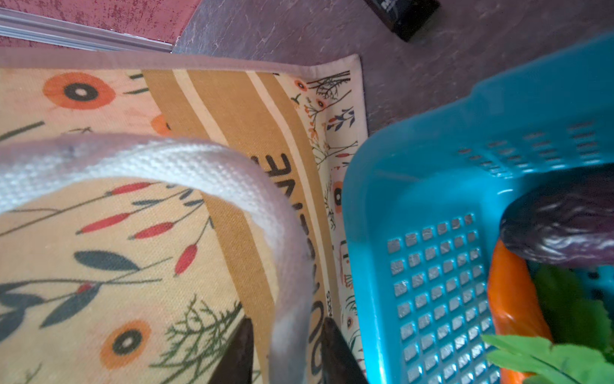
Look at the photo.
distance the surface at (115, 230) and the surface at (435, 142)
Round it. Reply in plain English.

~14 cm

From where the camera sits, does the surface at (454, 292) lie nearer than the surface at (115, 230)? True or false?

false

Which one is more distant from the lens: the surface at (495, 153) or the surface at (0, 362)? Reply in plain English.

I think the surface at (495, 153).

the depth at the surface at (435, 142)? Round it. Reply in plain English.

10 cm or so.

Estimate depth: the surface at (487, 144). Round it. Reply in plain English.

10 cm or so.

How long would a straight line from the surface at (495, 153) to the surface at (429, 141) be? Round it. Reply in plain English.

They're about 3 cm apart.

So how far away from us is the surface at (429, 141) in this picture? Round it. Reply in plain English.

Depth: 10 cm.

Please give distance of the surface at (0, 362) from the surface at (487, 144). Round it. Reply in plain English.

They're about 18 cm apart.

